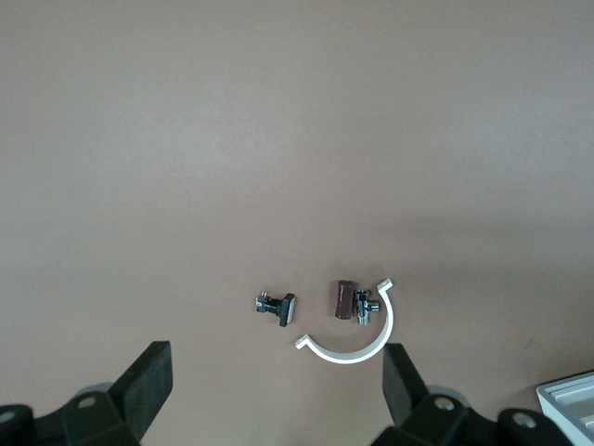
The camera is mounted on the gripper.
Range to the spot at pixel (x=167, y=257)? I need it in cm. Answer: 63.5 centimeters
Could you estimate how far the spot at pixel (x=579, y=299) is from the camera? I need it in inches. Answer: 23.8 inches
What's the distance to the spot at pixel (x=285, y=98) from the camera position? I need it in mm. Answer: 586 millimeters
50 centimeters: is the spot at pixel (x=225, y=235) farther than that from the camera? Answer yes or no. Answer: Yes
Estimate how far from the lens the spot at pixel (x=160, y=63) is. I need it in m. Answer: 0.589 meters
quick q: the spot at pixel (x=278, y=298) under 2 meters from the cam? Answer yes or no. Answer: Yes
